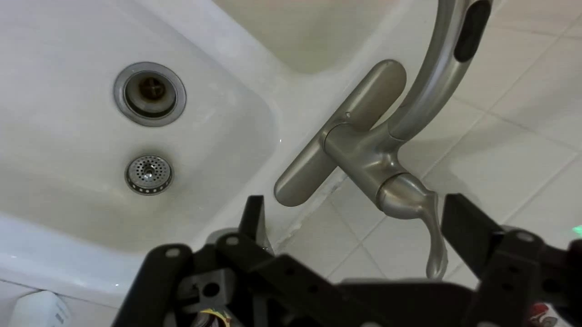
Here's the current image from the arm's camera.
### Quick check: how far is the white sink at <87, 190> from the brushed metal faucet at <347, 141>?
approx. 477 millimetres

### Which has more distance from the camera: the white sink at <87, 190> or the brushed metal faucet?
the white sink

